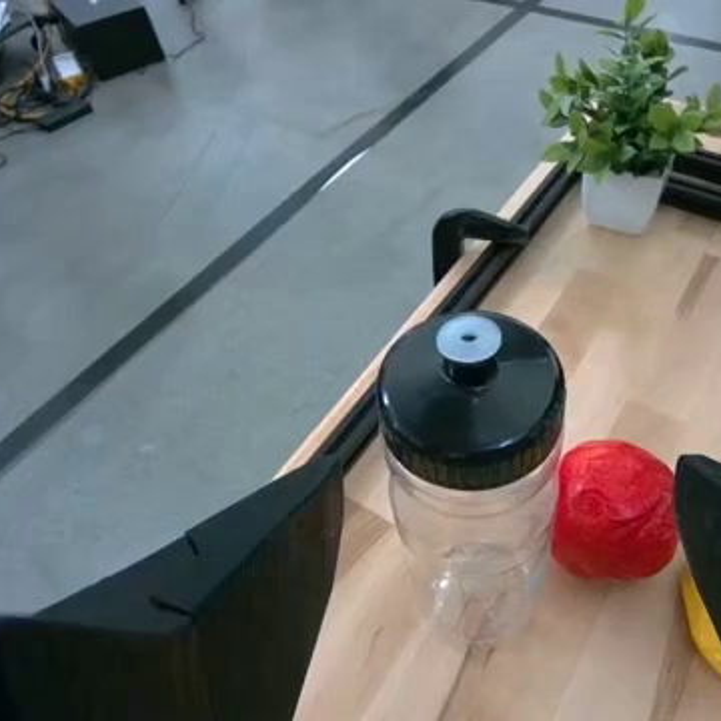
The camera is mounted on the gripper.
Sweeping a ruler's edge top-to-bottom across the picture, which object does it meet first, the red round fruit @ (615,539) or the black-lidded jar @ (473,373)?
Answer: The black-lidded jar.
After mirroring the image left-to-right, would the red round fruit @ (615,539) sit to the right or left of the black-lidded jar @ (473,373)?
Answer: Left.
Pulling the black-lidded jar @ (473,373) to centre it in the picture: is the trailing edge its right or left side?
Answer: Right.
If the black-lidded jar @ (473,373) and the red round fruit @ (615,539) were towed in a line straight toward the camera, would the red round fruit @ (615,539) be in front?
Answer: No.
From the camera's view, which side of the gripper is the red round fruit @ (615,539) not on, right or left?
Answer: Left.
Ranking the objects by how close they appear to the image's bottom edge, closest first, does the black-lidded jar @ (473,373) rank above the red round fruit @ (615,539)?
Answer: No.
